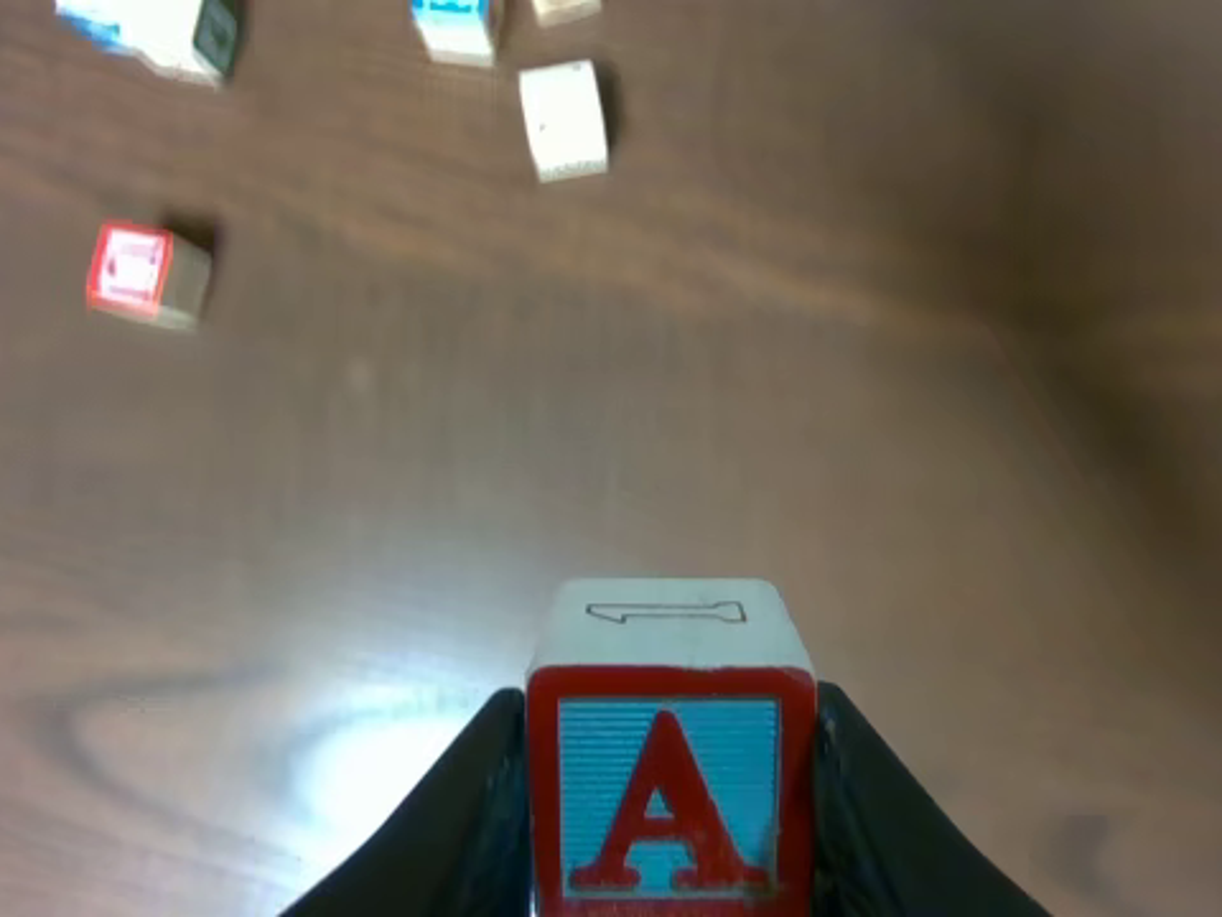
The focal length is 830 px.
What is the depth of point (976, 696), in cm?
34.2
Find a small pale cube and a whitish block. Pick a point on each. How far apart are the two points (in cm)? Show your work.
Small pale cube: pixel (472, 47), depth: about 35.6 cm
Whitish block: pixel (556, 87), depth: about 33.2 cm
Offset across the image: about 4.9 cm
Depth offset = 35.6 - 33.2 = 2.4 cm
Distance = sqrt(offset across the image^2 + depth offset^2) = sqrt(4.9^2 + 2.4^2) = 5.5 cm
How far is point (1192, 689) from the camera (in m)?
0.341
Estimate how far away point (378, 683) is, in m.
0.345
